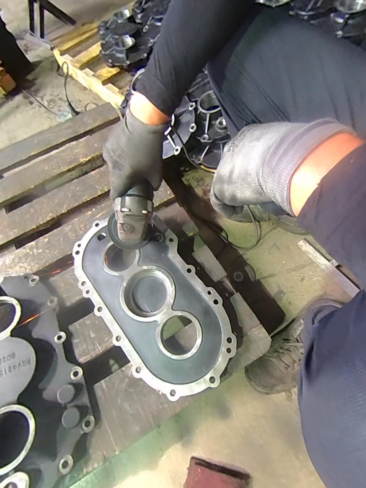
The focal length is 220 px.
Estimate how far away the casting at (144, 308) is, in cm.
48.5
